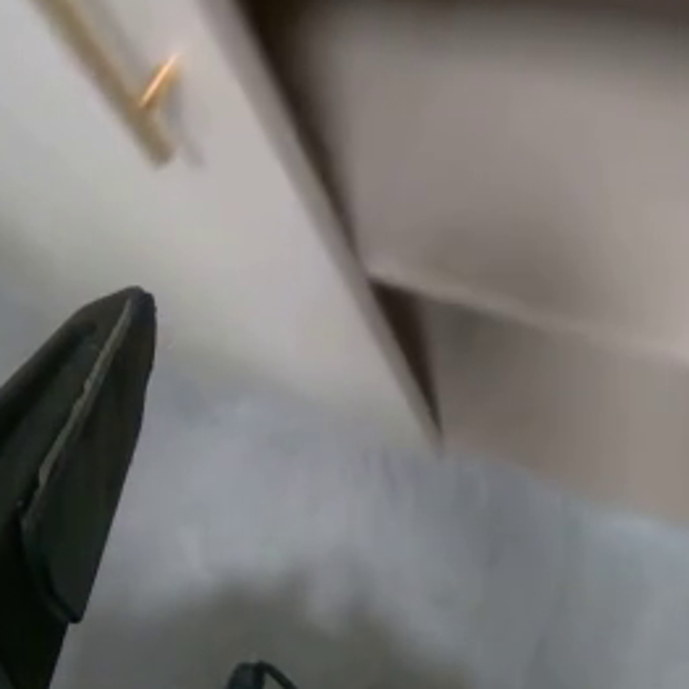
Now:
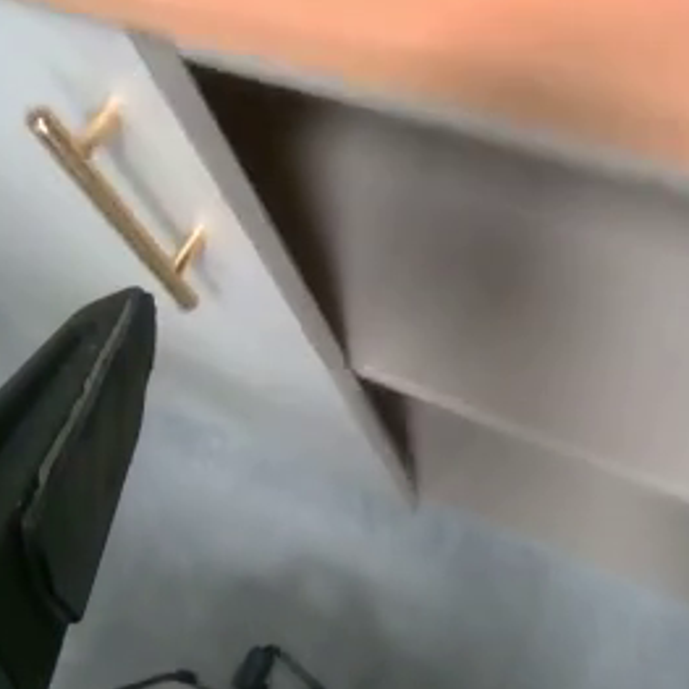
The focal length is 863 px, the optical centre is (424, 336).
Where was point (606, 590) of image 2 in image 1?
[653, 545]
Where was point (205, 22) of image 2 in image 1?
out of view
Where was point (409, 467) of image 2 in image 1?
[431, 403]
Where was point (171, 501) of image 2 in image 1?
[174, 476]
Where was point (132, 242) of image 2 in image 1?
[81, 55]
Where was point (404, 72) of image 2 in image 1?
out of view
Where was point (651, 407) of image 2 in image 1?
out of view
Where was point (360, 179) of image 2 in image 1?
[361, 72]
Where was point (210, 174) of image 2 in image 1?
out of view
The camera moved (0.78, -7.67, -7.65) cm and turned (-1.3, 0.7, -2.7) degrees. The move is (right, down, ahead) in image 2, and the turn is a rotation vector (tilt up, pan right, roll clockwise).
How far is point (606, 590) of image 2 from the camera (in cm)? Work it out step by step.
In image 1: (653, 545)
Lens distortion: small
Without the rotation = (653, 545) rotated by (1.3, -0.7, 2.7) degrees = (631, 534)
Disparity in y = 534 - 590 = -56 px
Pixels from centre = 534 - 336 = 198 px
Depth = (focal length * move down - pixels from centre * move ahead) / disparity = (863 * (-7.67) - 198 * (-7.65)) / (-56) = (-6619.21 - (-1514.7)) / (-56) = -5104.51 / (-56) = 91.2 cm
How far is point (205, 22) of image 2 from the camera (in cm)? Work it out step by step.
In image 1: out of view, so can't triangulate
Depth ≈ 24.2 cm
